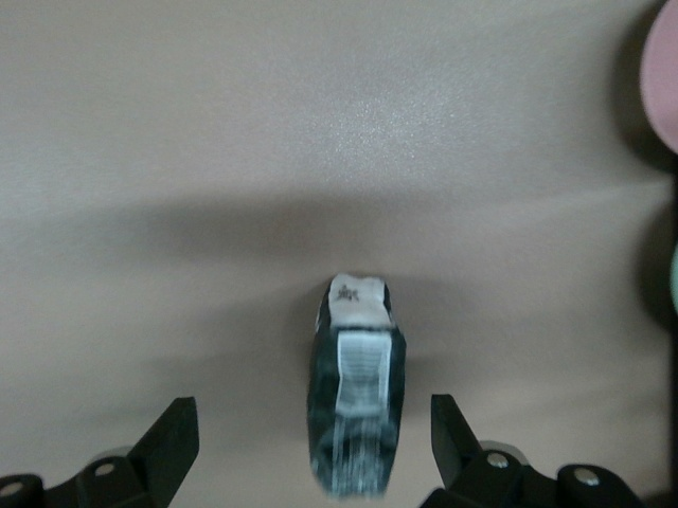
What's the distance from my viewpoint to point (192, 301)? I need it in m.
I'd estimate 0.186 m.
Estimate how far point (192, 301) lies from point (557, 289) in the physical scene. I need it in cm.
It comes to 16.8 cm.
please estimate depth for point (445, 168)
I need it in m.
It's roughly 0.177 m from the lens.
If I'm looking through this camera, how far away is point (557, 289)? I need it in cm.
I'd estimate 18.9 cm.
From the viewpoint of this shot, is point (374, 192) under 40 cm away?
yes
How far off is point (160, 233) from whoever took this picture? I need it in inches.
I'd estimate 7.1 in.
